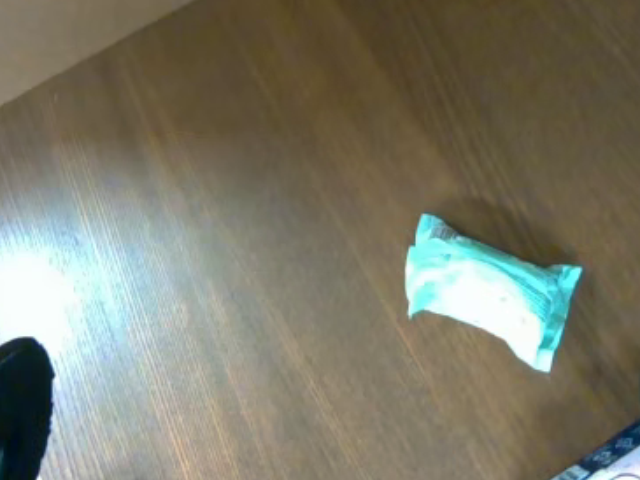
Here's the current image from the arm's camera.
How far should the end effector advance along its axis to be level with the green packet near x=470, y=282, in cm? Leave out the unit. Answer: 24.4
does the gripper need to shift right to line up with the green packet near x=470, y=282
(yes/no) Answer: yes
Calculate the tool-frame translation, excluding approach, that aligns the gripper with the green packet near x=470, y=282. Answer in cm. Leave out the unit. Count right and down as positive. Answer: [6.9, 17.0]
